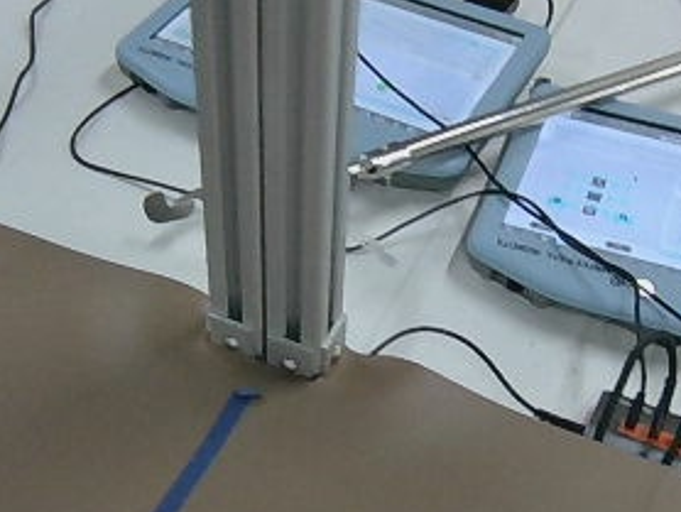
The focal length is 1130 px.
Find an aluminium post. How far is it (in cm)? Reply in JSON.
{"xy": [270, 55], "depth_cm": 44.8}
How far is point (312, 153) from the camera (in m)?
0.48
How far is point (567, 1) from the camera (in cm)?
103.7
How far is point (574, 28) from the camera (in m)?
1.01
